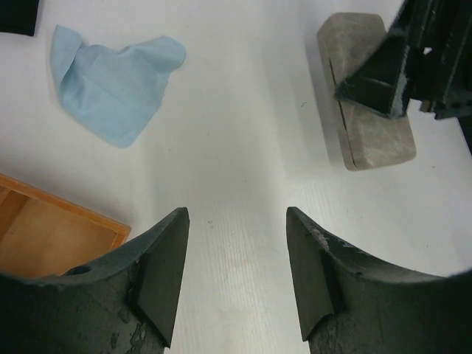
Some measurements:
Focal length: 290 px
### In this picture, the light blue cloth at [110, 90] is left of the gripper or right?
Left.

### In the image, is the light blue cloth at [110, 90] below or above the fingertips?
Above.

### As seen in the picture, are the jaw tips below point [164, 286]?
No.

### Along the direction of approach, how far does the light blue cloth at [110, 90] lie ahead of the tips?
About 15.2 centimetres.

